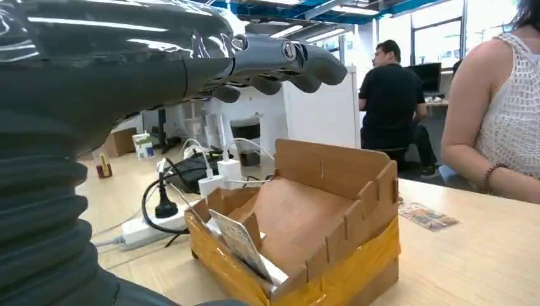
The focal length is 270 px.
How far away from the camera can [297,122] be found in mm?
533

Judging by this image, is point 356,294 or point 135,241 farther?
point 135,241

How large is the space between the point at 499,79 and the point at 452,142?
0.536 feet

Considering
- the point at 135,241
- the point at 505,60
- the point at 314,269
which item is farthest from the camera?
the point at 505,60

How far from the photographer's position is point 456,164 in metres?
0.647

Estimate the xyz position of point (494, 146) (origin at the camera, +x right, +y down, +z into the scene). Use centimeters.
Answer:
(48.9, -1.7, 60.0)

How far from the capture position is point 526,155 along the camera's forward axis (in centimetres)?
55.5

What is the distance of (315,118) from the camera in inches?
21.96

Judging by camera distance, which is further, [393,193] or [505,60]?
[505,60]

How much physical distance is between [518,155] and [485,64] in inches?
8.24

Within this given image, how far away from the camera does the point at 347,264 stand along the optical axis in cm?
23.1

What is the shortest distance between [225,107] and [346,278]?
3.046 feet

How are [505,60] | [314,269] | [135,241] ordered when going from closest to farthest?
1. [314,269]
2. [135,241]
3. [505,60]

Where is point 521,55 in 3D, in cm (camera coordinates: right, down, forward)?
(51.2, -20.5, 56.0)

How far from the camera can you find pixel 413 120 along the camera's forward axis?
6.415ft

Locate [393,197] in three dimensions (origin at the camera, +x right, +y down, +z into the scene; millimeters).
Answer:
(114, 42, 260)

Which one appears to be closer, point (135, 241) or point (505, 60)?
point (135, 241)

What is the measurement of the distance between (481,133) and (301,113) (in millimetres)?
441

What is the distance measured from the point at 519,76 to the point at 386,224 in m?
0.548

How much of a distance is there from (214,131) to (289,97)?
68.4 cm

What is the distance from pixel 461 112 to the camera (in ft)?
2.088

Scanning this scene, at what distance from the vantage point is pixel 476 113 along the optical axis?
62.1 cm

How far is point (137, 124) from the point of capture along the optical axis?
1451mm
